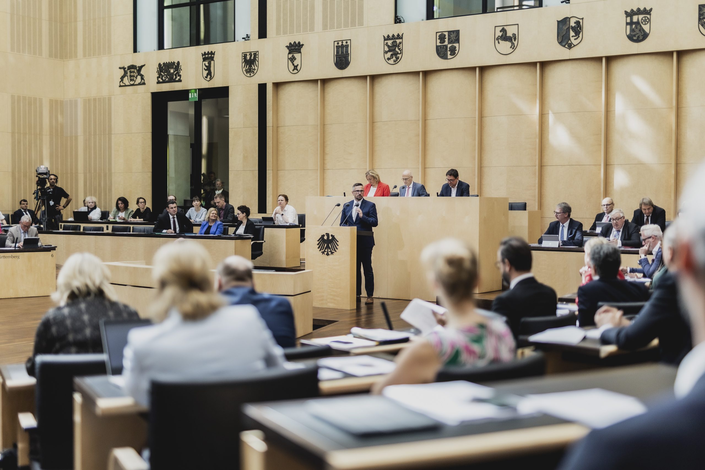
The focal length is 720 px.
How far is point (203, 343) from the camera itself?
7.37 feet

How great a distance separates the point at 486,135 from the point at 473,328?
35.4 feet

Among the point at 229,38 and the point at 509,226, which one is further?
the point at 229,38

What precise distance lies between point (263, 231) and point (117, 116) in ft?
22.5

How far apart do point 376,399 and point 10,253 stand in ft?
31.4

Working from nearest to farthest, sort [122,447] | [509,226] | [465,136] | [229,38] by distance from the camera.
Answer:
[122,447] < [509,226] < [465,136] < [229,38]

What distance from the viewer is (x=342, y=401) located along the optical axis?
4.97 feet

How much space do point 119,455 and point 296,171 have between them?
12221 millimetres

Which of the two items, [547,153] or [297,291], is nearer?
[297,291]

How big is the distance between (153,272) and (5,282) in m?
8.43

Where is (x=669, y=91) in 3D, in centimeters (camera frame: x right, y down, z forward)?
(489, -221, 1113)

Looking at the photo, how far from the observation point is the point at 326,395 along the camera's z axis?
2.49 meters

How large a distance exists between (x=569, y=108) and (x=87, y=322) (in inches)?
403

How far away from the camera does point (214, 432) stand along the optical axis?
2.02 metres

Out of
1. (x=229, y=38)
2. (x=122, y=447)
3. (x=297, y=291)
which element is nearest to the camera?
(x=122, y=447)

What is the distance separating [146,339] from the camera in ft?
7.37

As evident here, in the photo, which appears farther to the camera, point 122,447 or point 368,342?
point 368,342

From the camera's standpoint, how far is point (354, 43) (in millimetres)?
13547

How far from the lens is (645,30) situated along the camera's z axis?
11.1 metres

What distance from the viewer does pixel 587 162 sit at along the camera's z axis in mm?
11773

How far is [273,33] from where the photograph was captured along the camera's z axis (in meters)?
14.4

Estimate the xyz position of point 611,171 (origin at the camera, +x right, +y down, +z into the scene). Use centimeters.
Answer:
(415, -102, 1158)

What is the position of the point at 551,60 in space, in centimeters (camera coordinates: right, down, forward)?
(327, -288, 1187)
